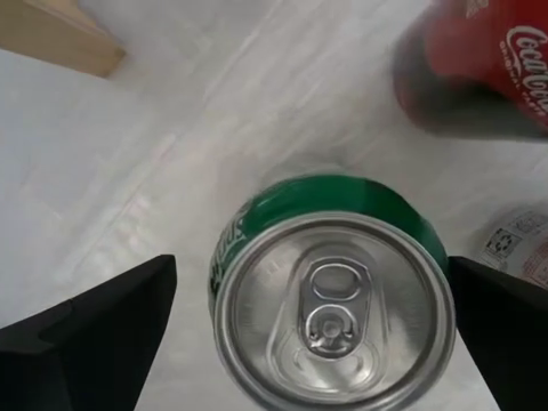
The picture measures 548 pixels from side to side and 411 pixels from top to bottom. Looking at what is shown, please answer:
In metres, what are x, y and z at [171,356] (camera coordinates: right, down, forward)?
(-0.065, 0.096, 0.231)

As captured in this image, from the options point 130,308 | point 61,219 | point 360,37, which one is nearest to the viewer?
point 130,308

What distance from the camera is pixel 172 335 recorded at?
22.8 cm

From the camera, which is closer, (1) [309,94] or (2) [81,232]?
(1) [309,94]

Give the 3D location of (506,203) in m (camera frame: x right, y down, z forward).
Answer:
(0.125, -0.001, 0.201)

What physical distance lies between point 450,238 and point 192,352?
168mm

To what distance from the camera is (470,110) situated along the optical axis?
122 millimetres

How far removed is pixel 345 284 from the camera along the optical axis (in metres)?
0.082

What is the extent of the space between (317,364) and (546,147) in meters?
0.182

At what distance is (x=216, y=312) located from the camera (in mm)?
89

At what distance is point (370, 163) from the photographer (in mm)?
201

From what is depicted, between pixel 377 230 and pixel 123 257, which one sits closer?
pixel 377 230

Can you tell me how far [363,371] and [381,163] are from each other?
134 mm

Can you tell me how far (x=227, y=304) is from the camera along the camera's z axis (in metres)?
0.088

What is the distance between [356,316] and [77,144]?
0.191m

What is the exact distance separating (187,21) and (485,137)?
0.153 m

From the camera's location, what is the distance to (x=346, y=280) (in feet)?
0.269

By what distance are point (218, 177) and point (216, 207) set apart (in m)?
0.017

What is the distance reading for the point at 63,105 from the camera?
20.4 cm

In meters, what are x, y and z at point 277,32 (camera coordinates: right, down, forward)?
(0.002, -0.089, 0.191)

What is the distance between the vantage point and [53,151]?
210mm

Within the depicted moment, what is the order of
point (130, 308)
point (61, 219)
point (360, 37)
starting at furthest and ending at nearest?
point (61, 219)
point (360, 37)
point (130, 308)

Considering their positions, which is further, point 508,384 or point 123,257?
point 123,257
